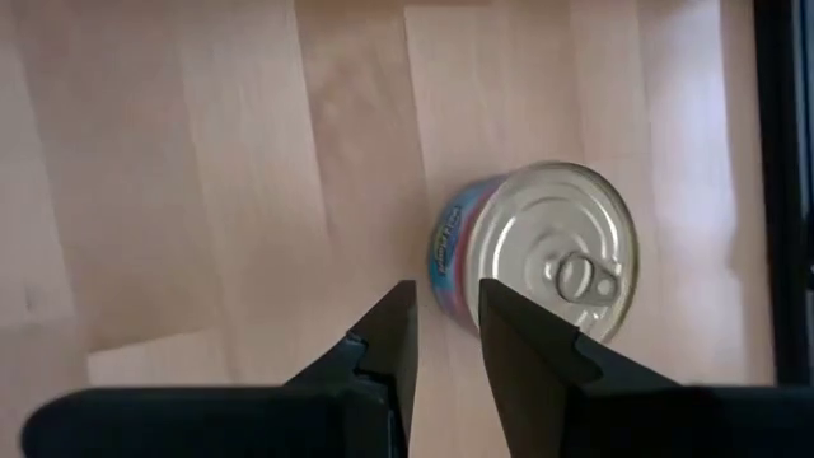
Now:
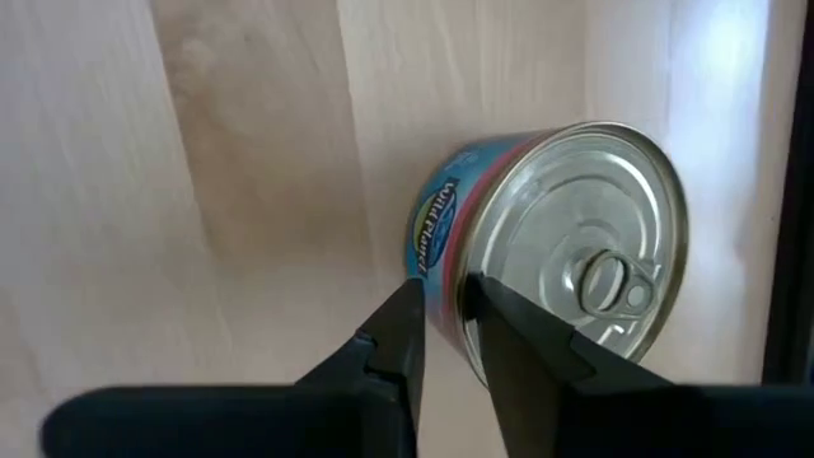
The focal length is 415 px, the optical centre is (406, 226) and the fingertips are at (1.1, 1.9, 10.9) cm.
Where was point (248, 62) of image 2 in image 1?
[361, 116]
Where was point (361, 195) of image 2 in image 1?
[426, 207]
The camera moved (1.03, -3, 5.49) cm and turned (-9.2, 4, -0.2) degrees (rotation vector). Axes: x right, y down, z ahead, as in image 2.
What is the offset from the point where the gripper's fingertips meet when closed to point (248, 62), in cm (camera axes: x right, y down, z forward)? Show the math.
In image 1: (361, 116)
Lens distortion: small
With the camera's turn undone = (361, 116) rotated by (9.2, -4, 0.2) degrees = (328, 39)
Shift in x = 328 - 248 = 80 px
Pixels from centre = 328 - 406 = -78 px
Depth = (focal length · move right - pixels from centre · move ahead) / shift = (415 · 1.03 - (-78) · 5.49) / 80 = (427.45 - (-428.22)) / 80 = 855.67 / 80 = 10.7 cm
Right of the camera = (x - centre x) · depth / focal length = (248 - 406) · 10.7 / 415 = -4.1 cm
Down from the camera = (y - centre y) · depth / focal length = (62 - 226) · 10.7 / 415 = -4.2 cm
From the fingertips = (right, down, depth) - fingertips = (-4.1, -4.2, 10.7) - (1.1, 1.9, 10.9) = (-5.2, -6.1, -0.2) cm
Between the fingers? no
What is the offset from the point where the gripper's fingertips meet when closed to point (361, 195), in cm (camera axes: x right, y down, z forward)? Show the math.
In image 1: (426, 207)
Lens distortion: small
With the camera's turn undone = (426, 207) rotated by (9.2, -4, 0.2) degrees = (397, 139)
Shift in y = 139 - 195 = -56 px
Pixels from centre = 139 - 226 = -87 px
Depth = (focal length · move down - pixels from centre · move ahead) / shift = (415 · (-3) - (-87) · 5.49) / (-56) = (-1245 - (-477.63)) / (-56) = -767.37 / (-56) = 13.7 cm
Right of the camera = (x - centre x) · depth / focal length = (361 - 406) · 13.7 / 415 = -1.5 cm
Down from the camera = (y - centre y) · depth / focal length = (195 - 226) · 13.7 / 415 = -1.0 cm
From the fingertips = (right, down, depth) - fingertips = (-1.5, -1.0, 13.7) - (1.1, 1.9, 10.9) = (-2.6, -2.9, 2.8) cm
Between the fingers? no
